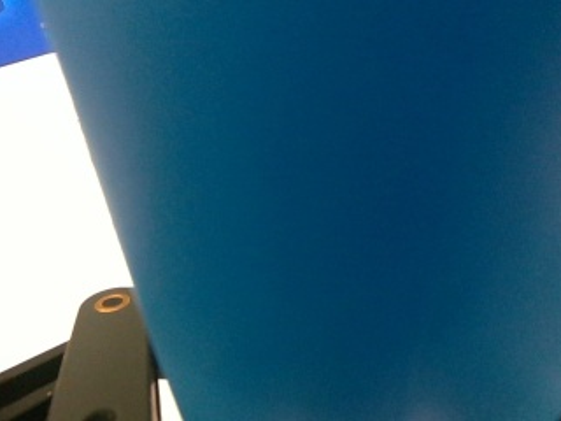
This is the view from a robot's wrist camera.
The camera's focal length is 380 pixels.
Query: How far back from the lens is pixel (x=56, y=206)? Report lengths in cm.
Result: 19.8 cm
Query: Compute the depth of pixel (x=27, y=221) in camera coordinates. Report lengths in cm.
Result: 18.9 cm
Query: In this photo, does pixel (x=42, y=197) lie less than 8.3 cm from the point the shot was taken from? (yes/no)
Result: no
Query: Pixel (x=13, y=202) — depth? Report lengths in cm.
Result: 20.2 cm
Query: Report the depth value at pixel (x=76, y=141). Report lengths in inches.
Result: 10.1 in
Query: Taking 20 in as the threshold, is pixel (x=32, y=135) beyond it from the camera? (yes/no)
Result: no
